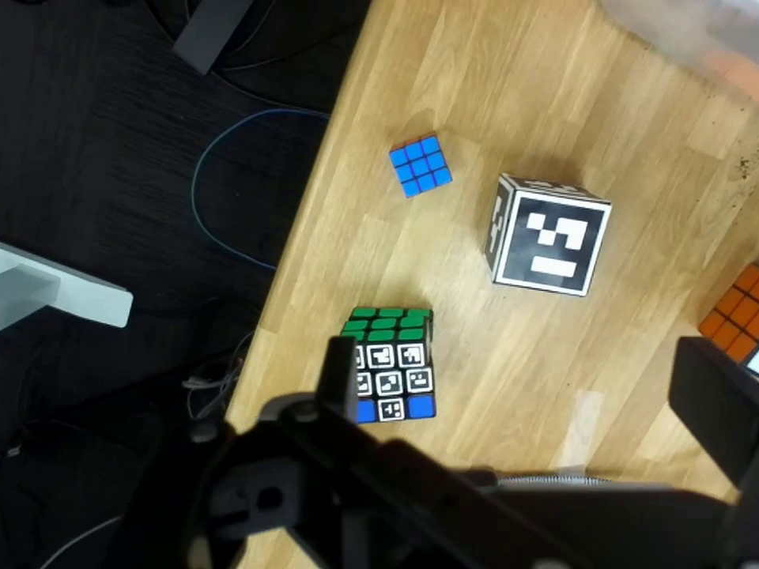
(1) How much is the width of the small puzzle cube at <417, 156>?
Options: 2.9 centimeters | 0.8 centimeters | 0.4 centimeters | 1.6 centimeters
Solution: 2.9 centimeters
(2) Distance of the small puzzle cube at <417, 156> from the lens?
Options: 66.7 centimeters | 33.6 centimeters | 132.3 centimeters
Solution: 33.6 centimeters
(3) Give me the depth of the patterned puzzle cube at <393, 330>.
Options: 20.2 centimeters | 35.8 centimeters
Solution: 35.8 centimeters
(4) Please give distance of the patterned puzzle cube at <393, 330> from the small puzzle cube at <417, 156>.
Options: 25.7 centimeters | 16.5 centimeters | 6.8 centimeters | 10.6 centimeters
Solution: 10.6 centimeters
